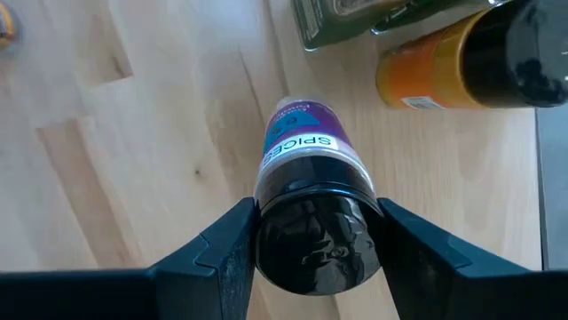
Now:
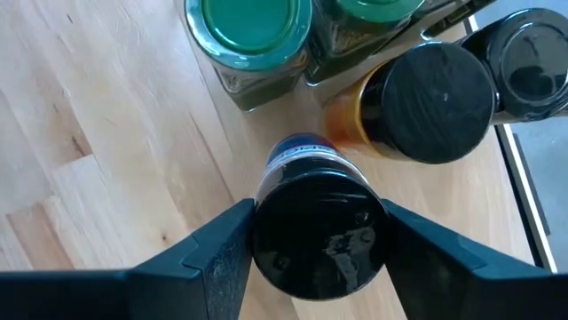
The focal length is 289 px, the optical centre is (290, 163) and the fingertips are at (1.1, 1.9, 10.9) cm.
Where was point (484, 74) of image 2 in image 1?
out of view
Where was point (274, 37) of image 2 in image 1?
out of view
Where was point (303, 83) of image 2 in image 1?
[369, 29]
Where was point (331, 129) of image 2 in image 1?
[392, 79]
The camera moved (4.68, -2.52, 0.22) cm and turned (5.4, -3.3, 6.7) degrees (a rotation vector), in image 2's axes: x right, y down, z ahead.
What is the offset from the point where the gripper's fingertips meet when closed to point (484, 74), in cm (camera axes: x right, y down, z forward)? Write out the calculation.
In image 1: out of view, so can't triangulate
Depth by eye ~ 10.4 cm
Right of the camera = (x - centre x) * depth / focal length = (484 - 290) * 10.4 / 289 = 7.0 cm
Down from the camera = (y - centre y) * depth / focal length = (74 - 163) * 10.4 / 289 = -3.2 cm
Offset = (right, down, depth) - fingertips = (7.0, -3.2, 10.4) - (1.1, 1.9, 10.9) = (5.9, -5.1, -0.5) cm
Between the fingers? no
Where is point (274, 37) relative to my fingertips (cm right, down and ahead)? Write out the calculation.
In image 1: out of view, so can't triangulate
Depth by eye ~ 10.0 cm
Right of the camera = (x - centre x) * depth / focal length = (274 - 290) * 10.0 / 289 = -0.6 cm
Down from the camera = (y - centre y) * depth / focal length = (37 - 163) * 10.0 / 289 = -4.4 cm
Offset = (right, down, depth) - fingertips = (-0.6, -4.4, 10.0) - (1.1, 1.9, 10.9) = (-1.7, -6.3, -0.9) cm
Between the fingers? no
